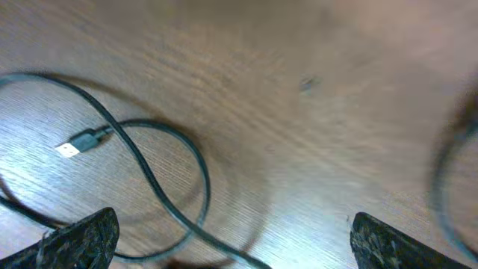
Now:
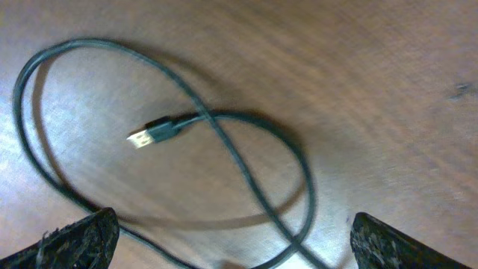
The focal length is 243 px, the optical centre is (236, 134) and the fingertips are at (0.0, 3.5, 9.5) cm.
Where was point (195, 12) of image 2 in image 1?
[102, 46]
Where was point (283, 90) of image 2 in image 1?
[176, 98]
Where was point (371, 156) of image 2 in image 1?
[254, 143]
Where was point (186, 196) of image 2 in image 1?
[114, 195]
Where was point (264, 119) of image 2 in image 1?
[166, 123]
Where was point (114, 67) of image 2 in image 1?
[42, 94]
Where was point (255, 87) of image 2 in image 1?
[155, 98]
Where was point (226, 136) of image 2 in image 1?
[131, 141]
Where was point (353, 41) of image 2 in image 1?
[221, 56]
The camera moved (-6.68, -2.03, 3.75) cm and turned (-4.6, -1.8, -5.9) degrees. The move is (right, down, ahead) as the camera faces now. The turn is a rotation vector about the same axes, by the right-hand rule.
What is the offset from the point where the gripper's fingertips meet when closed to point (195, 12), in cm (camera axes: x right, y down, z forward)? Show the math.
Match in image 1: (102, 46)
Lens distortion: small
With the camera's turn undone = (102, 46) rotated by (4.6, 1.8, 5.9) degrees = (118, 12)
Parallax in x = 118 − 195 = -77 px
Pixels from centre = 118 − 236 = -118 px
Depth = (focal length × move right − pixels from centre × move ahead) ÷ parallax = (243 × (-6.68) − (-118) × 3.75) ÷ (-77) = (-1623.24 − (-442.5)) ÷ (-77) = -1180.74 ÷ (-77) = 15.3 cm
Right of the camera = (x − centre x) × depth ÷ focal length = (195 − 236) × 15.3 ÷ 243 = -2.6 cm
Down from the camera = (y − centre y) × depth ÷ focal length = (12 − 134) × 15.3 ÷ 243 = -7.7 cm
From the fingertips = (right, down, depth) − fingertips = (-2.6, -7.7, 15.3) − (0.0, 3.5, 9.5) = (-2.6, -11.2, 5.8) cm
Would the fingertips close on that exact spot? no
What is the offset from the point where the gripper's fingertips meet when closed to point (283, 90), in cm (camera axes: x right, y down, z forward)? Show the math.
Match in image 1: (176, 98)
Lens distortion: small
With the camera's turn undone = (176, 98) rotated by (4.6, 1.8, 5.9) degrees = (188, 72)
Parallax in x = 188 − 283 = -95 px
Pixels from centre = 188 − 236 = -48 px
Depth = (focal length × move right − pixels from centre × move ahead) ÷ parallax = (243 × (-6.68) − (-48) × 3.75) ÷ (-95) = (-1623.24 − (-180)) ÷ (-95) = -1443.24 ÷ (-95) = 15.2 cm
Right of the camera = (x − centre x) × depth ÷ focal length = (283 − 236) × 15.2 ÷ 243 = 2.9 cm
Down from the camera = (y − centre y) × depth ÷ focal length = (90 − 134) × 15.2 ÷ 243 = -2.8 cm
From the fingertips = (right, down, depth) − fingertips = (2.9, -2.8, 15.2) − (0.0, 3.5, 9.5) = (2.9, -6.3, 5.7) cm
Would the fingertips close on that exact spot? no
